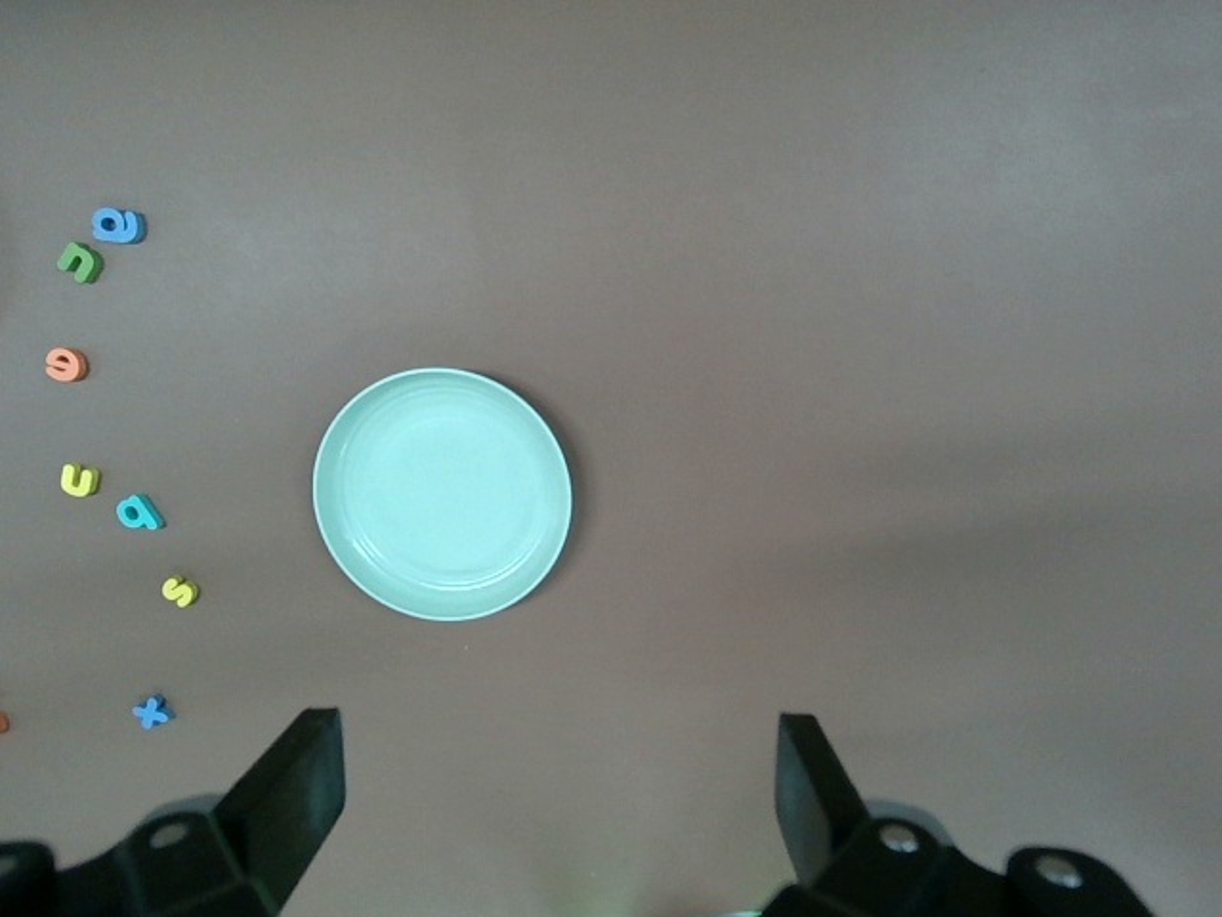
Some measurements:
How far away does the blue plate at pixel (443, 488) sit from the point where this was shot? 22.9 inches from the camera.
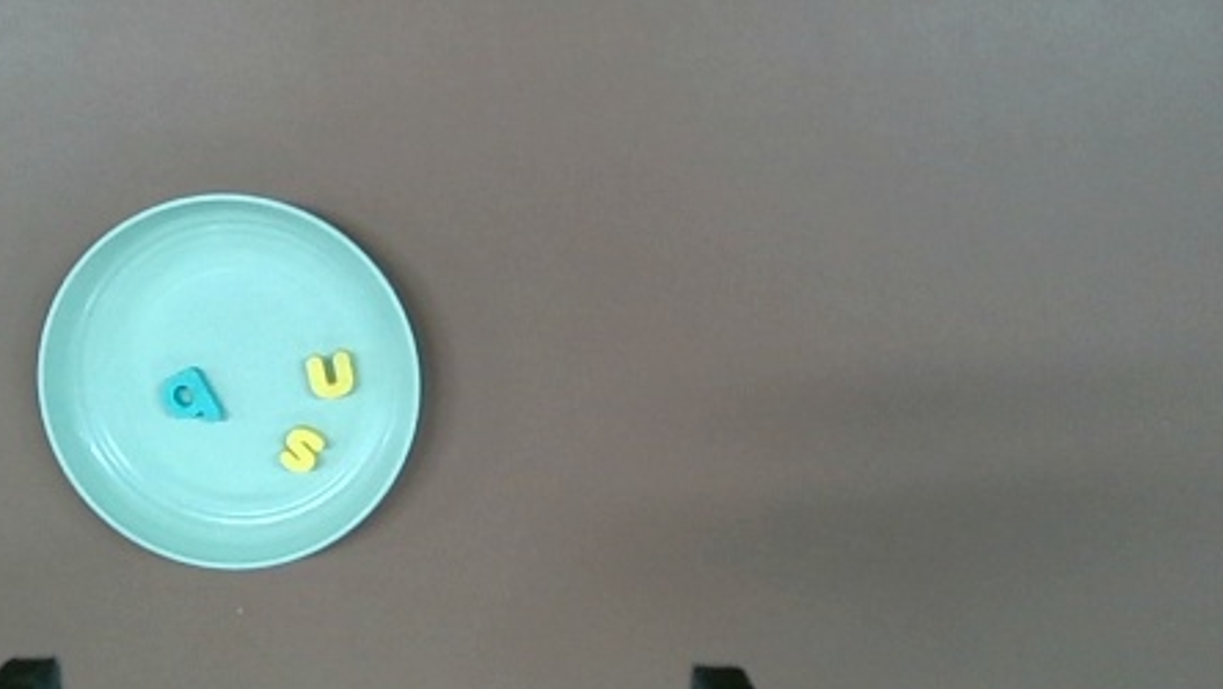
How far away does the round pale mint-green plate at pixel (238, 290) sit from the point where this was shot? 22.2 inches from the camera.
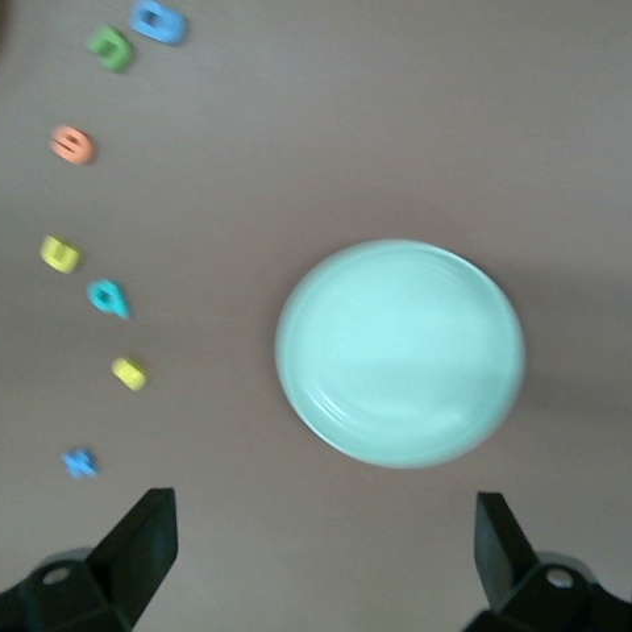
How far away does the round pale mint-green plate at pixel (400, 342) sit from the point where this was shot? 17.3 inches from the camera.
